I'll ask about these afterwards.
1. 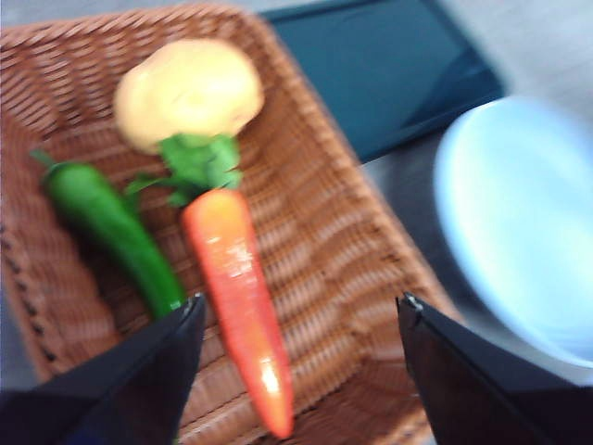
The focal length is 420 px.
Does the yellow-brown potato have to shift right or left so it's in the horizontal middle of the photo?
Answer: Right.
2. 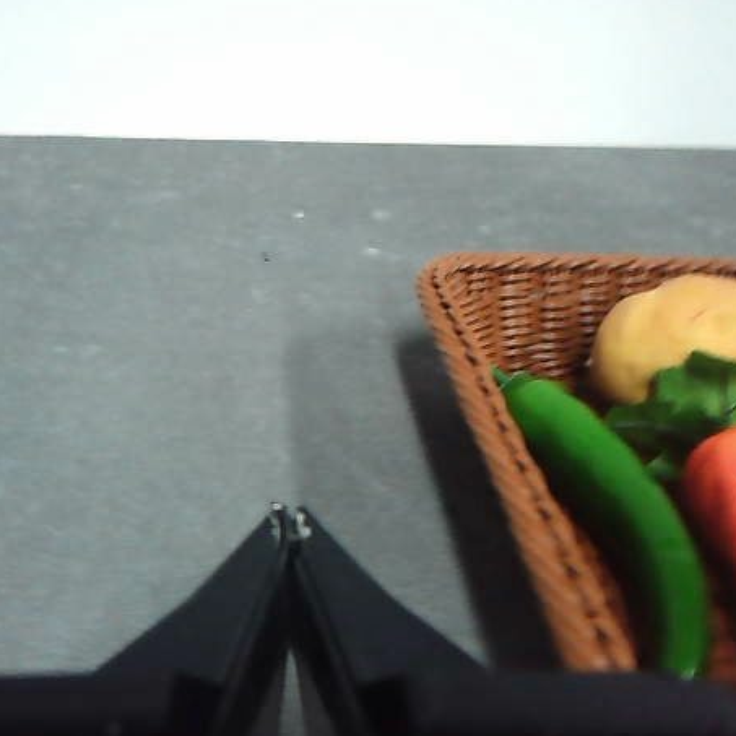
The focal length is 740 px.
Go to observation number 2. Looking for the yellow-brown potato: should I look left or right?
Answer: Right.
